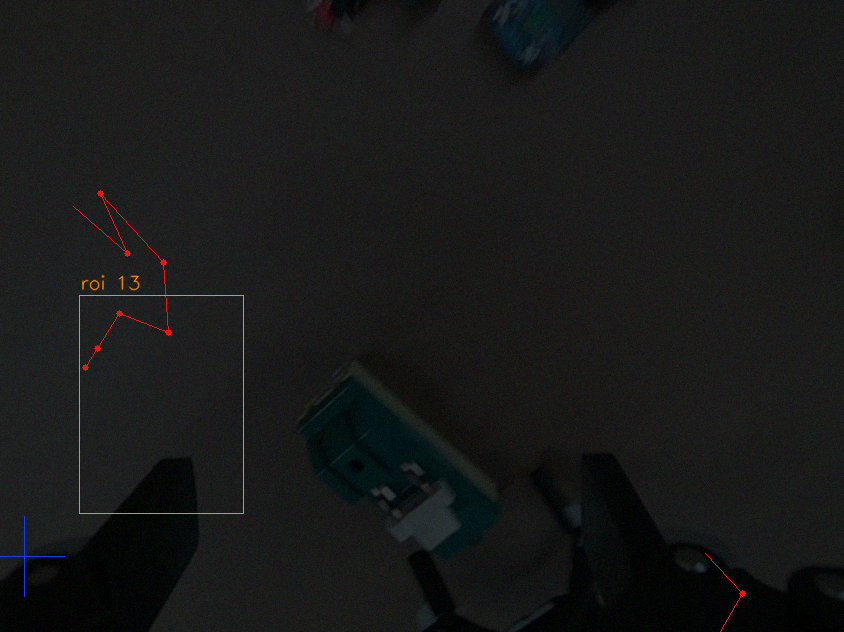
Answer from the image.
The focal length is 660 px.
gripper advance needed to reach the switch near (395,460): 6.5 in
